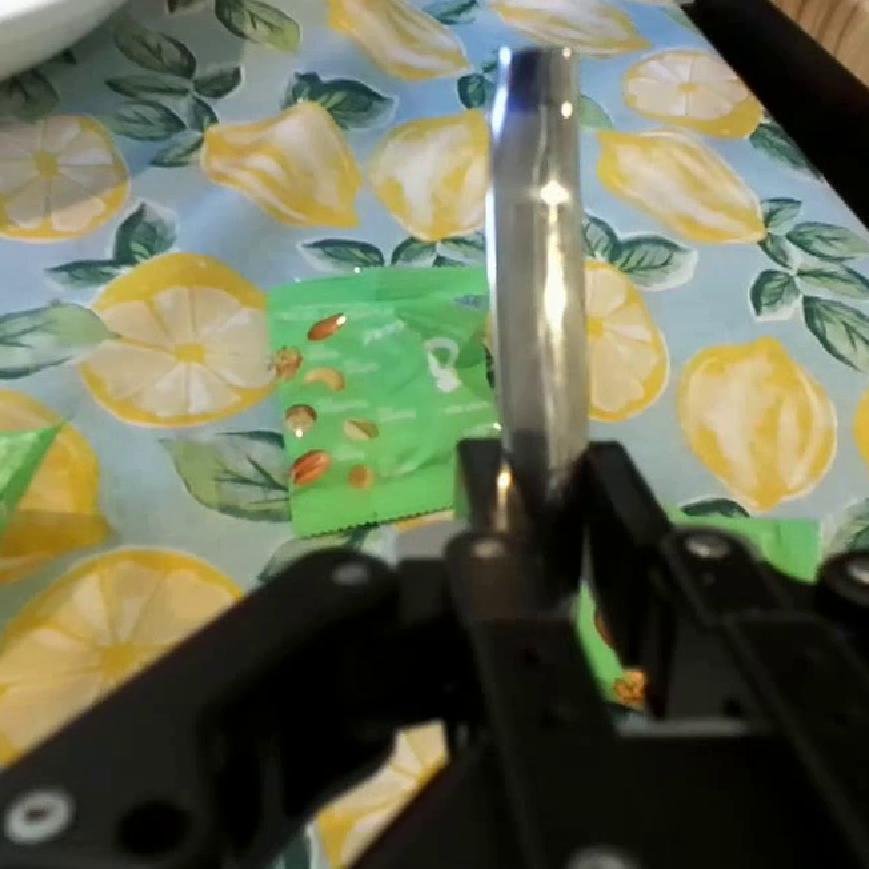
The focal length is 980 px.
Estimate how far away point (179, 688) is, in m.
0.099
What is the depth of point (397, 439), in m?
0.334
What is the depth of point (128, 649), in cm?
28.7
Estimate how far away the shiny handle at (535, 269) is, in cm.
16.0
